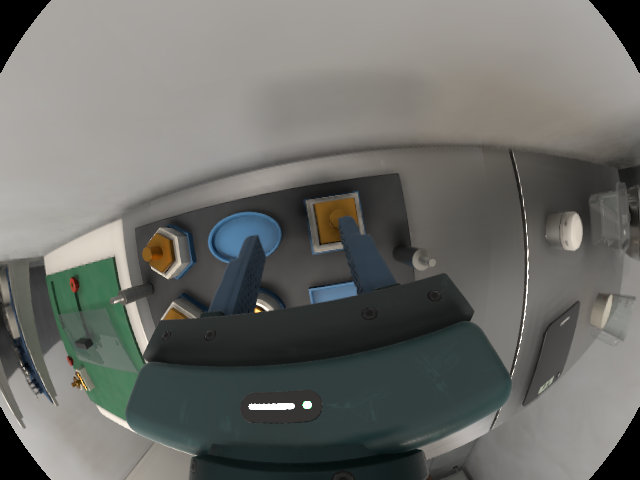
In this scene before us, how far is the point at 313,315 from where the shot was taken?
0.06m

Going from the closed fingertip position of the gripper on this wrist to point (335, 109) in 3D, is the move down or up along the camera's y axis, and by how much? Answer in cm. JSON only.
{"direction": "up", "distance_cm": 9.1}

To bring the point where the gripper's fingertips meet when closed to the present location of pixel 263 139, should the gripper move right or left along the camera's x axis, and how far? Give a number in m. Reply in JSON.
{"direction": "left", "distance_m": 0.033}

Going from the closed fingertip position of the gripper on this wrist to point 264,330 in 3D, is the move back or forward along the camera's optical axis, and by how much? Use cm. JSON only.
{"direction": "back", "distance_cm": 9.3}

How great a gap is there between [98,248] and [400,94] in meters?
0.51

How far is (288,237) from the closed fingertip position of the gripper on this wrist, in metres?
0.07

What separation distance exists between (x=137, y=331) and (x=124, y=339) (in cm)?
4.8

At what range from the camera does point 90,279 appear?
25.3 cm

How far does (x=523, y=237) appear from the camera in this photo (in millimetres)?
225

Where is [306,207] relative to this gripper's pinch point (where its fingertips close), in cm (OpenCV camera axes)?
(0.1, -3.0, 5.6)

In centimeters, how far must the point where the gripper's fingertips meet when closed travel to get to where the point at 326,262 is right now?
7.4

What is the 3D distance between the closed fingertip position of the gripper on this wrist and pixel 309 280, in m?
0.08

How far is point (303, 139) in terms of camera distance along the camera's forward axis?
180 millimetres

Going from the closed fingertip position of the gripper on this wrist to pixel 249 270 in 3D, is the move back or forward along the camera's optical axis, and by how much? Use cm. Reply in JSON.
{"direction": "back", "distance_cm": 3.7}

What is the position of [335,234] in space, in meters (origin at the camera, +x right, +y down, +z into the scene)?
(0.013, -0.005, 0.184)

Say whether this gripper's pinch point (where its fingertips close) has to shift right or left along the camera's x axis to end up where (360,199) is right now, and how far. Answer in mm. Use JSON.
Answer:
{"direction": "right", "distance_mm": 55}

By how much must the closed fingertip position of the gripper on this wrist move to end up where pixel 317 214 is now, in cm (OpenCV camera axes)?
(1.2, -2.0, 3.1)

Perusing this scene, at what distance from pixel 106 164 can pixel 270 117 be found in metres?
0.14

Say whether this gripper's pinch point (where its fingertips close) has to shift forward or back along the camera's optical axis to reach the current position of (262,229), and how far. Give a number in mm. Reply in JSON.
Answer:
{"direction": "forward", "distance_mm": 66}

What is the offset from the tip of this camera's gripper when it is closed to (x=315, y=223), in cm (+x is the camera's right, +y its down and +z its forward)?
(1.0, -1.3, 3.8)
